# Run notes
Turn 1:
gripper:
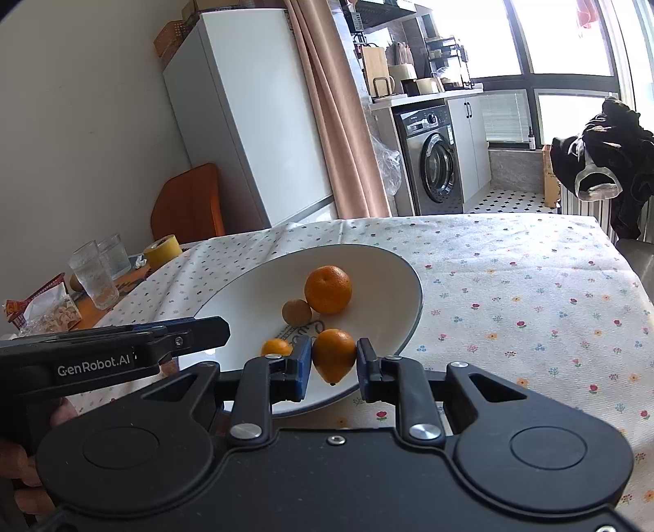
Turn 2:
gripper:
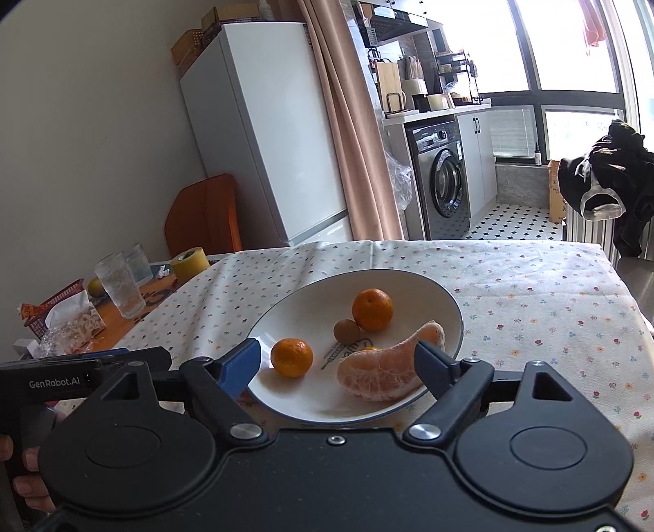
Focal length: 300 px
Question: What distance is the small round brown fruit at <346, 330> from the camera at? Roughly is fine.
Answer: 30 centimeters.

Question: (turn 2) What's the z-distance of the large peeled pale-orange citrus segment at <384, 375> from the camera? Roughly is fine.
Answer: 22 centimeters.

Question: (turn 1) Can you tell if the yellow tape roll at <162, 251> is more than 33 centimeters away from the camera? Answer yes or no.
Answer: Yes.

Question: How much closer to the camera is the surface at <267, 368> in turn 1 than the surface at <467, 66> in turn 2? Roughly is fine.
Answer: 192 centimeters.

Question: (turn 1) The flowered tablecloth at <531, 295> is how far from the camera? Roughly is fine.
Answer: 22 centimeters.

